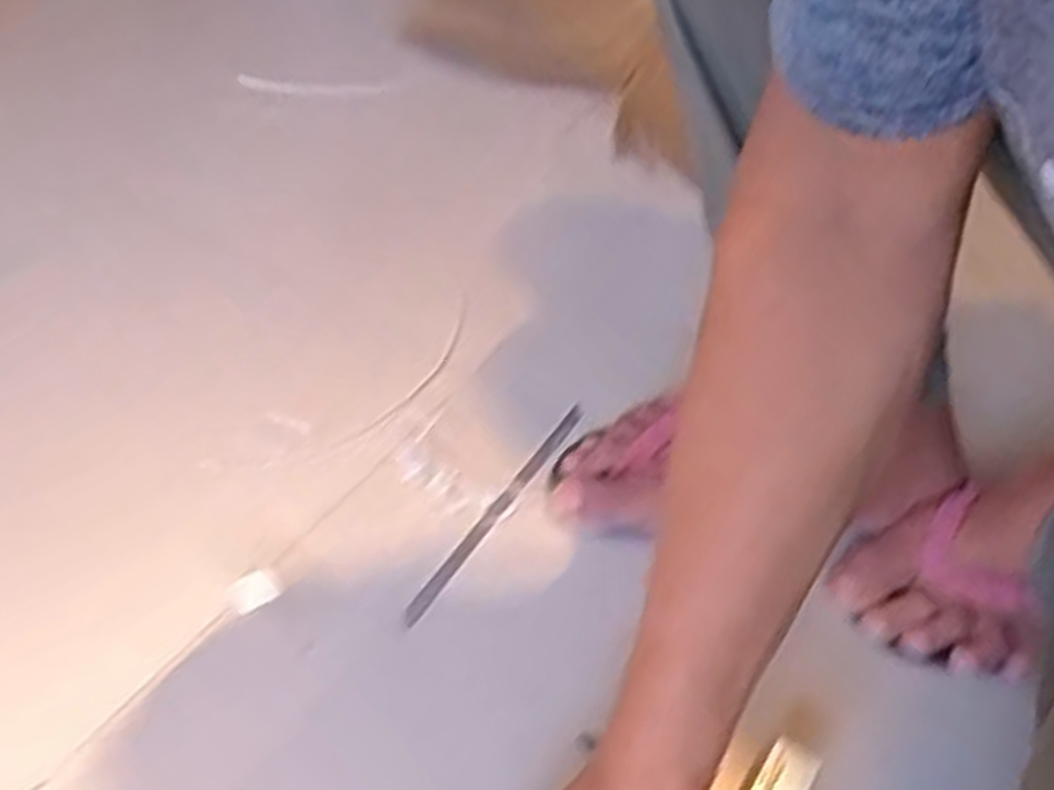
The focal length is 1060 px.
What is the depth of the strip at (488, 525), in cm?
65.5
